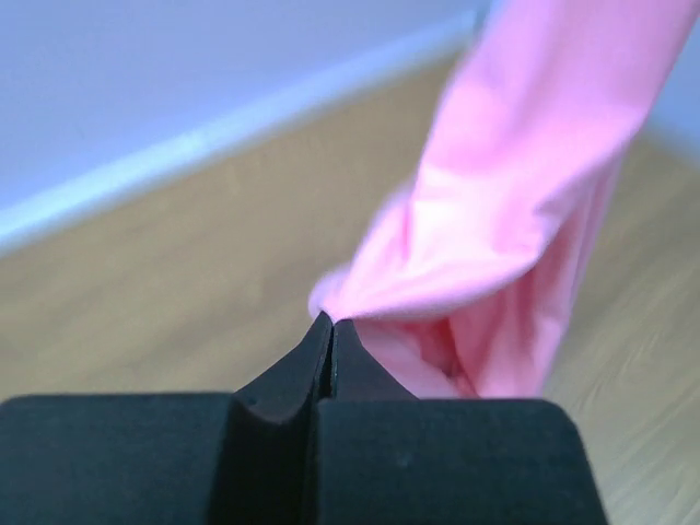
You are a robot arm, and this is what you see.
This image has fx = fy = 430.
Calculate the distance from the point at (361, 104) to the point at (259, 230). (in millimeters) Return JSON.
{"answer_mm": 256}
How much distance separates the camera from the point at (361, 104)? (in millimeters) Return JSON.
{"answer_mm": 615}
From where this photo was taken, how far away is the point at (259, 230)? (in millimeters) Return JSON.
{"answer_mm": 494}
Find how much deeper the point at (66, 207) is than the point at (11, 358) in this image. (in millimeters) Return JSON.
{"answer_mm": 111}
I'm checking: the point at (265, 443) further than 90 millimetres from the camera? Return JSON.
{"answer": false}
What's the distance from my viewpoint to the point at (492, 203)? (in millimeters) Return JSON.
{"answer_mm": 173}
